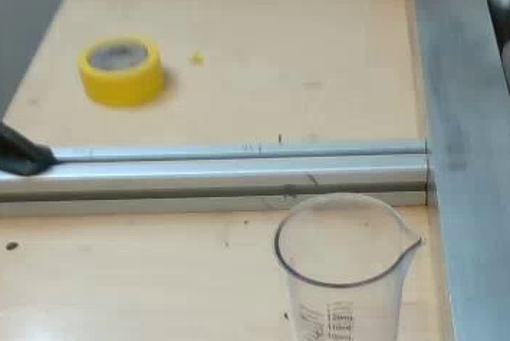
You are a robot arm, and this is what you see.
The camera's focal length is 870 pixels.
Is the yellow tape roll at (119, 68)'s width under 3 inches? yes
